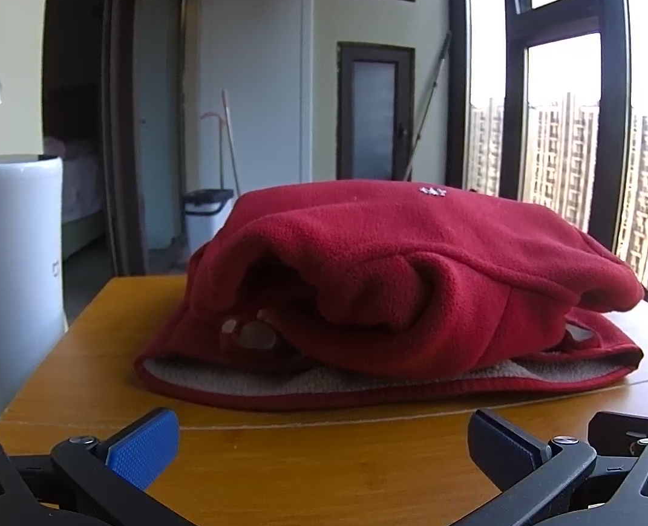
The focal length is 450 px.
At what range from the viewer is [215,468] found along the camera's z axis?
19.9cm

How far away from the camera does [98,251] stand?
2320 mm

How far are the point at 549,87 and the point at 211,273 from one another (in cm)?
180.9

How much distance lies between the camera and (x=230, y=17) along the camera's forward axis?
7.169 ft

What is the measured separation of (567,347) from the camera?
0.28 metres

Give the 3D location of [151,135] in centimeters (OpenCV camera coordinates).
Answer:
(-92.6, -70.7, 226.5)

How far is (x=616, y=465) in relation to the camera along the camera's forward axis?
0.253 feet

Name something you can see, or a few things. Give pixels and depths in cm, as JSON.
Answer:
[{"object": "white cylindrical appliance", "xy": [0, 279], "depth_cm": 32.4}, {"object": "wooden table", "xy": [320, 473], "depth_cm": 20.0}, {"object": "red fleece garment", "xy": [398, 291], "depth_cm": 22.2}]

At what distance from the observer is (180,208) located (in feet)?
7.98

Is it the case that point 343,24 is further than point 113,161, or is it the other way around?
point 343,24

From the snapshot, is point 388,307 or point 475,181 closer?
point 388,307

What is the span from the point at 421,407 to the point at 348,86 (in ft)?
7.86

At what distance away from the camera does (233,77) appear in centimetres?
228.5

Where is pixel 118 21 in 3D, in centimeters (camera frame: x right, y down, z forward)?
(-72.8, -88.6, 133.8)

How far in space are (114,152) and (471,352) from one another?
5.097 ft

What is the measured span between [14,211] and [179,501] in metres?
0.29

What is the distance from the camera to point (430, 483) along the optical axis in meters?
0.19
